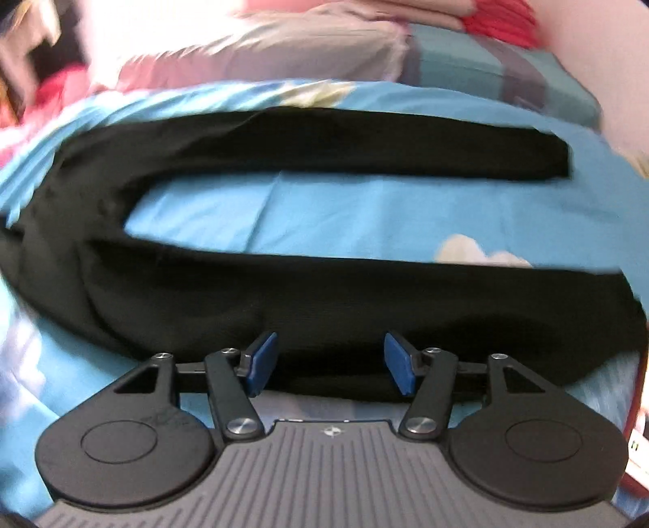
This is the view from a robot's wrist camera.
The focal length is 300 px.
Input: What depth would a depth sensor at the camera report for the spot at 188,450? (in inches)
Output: Estimated at 2 inches.
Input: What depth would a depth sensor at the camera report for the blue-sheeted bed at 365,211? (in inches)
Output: Estimated at 10 inches.
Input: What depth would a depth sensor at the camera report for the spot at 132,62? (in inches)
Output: Estimated at 27 inches.
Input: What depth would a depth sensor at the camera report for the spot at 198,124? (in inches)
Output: Estimated at 12 inches.
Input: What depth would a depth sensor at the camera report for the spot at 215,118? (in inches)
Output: Estimated at 12 inches.
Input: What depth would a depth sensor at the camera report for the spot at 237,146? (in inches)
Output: Estimated at 11 inches.
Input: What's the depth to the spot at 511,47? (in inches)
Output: Estimated at 31 inches.
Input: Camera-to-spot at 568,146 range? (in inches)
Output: It's 11 inches away.
